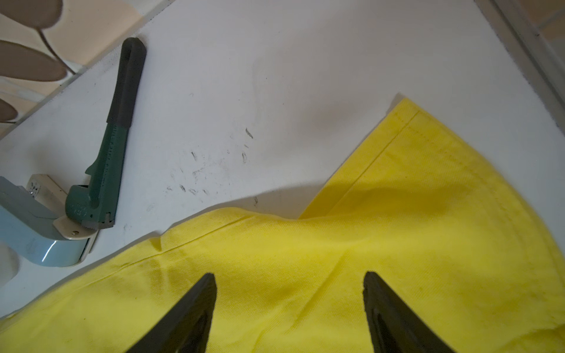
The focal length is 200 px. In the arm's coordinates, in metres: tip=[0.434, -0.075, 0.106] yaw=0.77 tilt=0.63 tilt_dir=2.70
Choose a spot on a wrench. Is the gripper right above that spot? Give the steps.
Wrench: pixel (104, 171)
Going straight down, the gripper lands at: (310, 246)
Offset right in the picture: about -0.244 m
Offset up in the picture: about 0.069 m
Picture right, in the arm's axes = (cos(yaw), sin(yaw)) = (cos(0.77), sin(0.77)) = (0.718, 0.696)
Picture up, in the arm's axes = (-sin(yaw), cos(yaw)) = (-0.696, 0.718)
Move = offset right * picture right + offset up * picture up = -0.244 * (0.718, 0.696) + 0.069 * (-0.696, 0.718) = (-0.223, -0.120) m
New position = tip + move = (0.434, -0.075) + (-0.223, -0.120) = (0.211, -0.195) m
Distance to move = sqrt((-0.223)^2 + (-0.120)^2) = 0.253 m
Lined up (within 0.02 m)? 0.253 >= 0.02, so no
